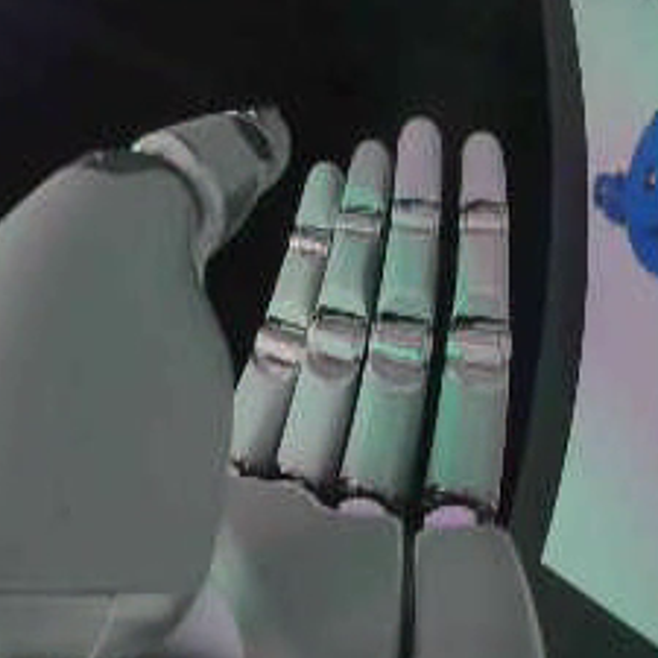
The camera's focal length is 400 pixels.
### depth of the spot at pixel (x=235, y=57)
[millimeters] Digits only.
558

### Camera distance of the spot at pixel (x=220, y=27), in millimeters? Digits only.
564

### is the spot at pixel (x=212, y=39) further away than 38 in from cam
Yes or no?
no

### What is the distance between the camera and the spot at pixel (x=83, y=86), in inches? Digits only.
21.9

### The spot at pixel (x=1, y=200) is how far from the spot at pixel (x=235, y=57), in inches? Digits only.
19.4

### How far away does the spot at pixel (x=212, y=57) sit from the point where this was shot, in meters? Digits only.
0.560

